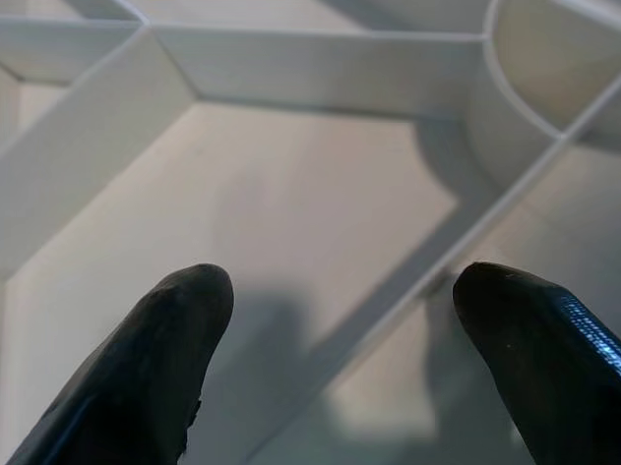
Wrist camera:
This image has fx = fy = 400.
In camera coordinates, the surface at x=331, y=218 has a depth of twelve centimetres.
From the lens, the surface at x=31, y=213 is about fourteen centimetres away.
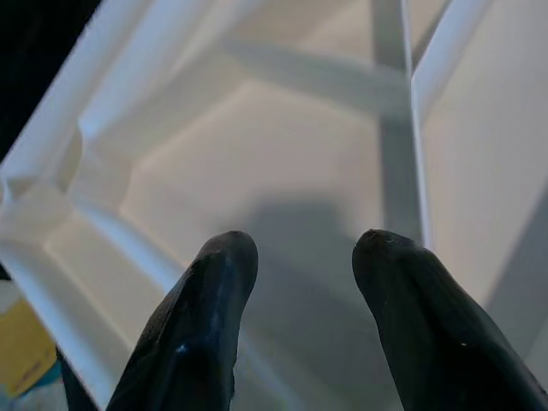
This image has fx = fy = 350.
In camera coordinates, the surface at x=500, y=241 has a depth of twelve centimetres.
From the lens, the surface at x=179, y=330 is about six centimetres away.
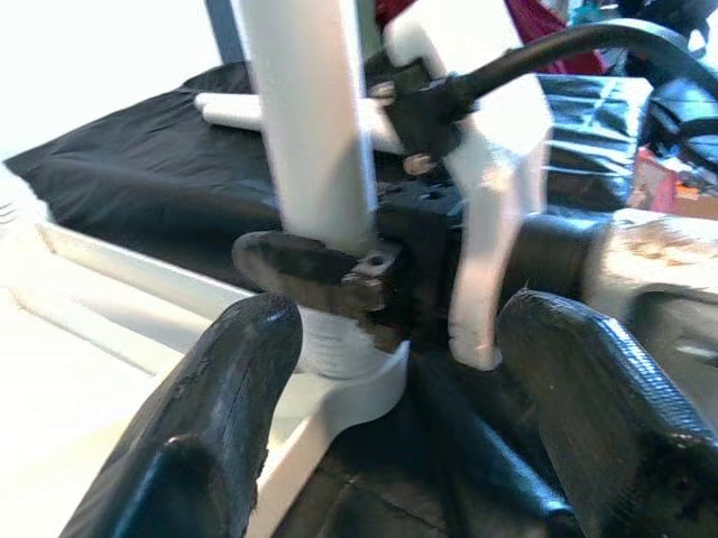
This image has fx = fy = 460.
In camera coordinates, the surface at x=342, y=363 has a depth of twenty centimetres.
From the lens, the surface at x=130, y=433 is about six centimetres away.
